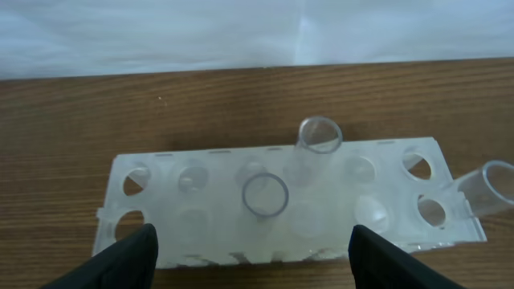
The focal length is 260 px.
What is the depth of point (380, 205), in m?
0.129
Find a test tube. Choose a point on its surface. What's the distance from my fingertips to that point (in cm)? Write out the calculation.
Where the fingertips would meet: pixel (252, 241), depth ≈ 9.7 cm
Test tube: pixel (297, 172), depth ≈ 13.9 cm
Ahead = object depth − fingertip depth = 13.9 − 9.7 = 4.2 cm
Right of the fingertips ≈ 2.4 cm
Down from the fingertips ≈ -2.2 cm
Straight-line distance = √(ahead² + right² + down²) = √(4.2² + 2.4² + (-2.2)²) = 5.3 cm
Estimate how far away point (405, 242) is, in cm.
12.0
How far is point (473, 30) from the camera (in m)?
0.258
